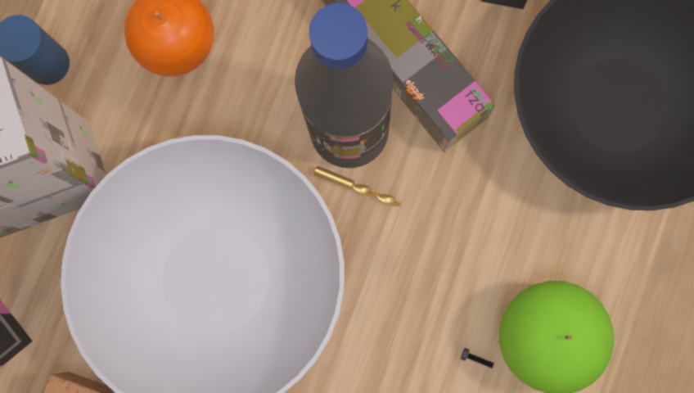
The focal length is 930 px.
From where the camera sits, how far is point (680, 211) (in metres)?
1.432

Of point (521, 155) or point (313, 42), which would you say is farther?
point (521, 155)

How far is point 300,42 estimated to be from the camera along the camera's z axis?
0.711 m

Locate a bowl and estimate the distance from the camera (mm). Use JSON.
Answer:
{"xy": [612, 98], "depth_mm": 694}

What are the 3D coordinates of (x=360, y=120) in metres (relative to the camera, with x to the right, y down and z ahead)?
(0.008, -0.045, 0.555)

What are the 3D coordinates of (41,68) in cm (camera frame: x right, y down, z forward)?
(-22.3, -9.3, 67.5)

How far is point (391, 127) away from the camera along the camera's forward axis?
2.295 feet

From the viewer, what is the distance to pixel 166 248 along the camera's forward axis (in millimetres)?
686

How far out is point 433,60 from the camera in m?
0.663

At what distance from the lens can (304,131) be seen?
2.300ft

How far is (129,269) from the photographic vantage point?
67.7cm

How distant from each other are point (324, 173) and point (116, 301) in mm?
177

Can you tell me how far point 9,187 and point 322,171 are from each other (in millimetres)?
223

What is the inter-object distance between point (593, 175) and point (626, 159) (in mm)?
34

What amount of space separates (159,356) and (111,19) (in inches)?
10.32

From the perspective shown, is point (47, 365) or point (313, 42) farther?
point (47, 365)

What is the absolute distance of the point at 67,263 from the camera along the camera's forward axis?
633 mm
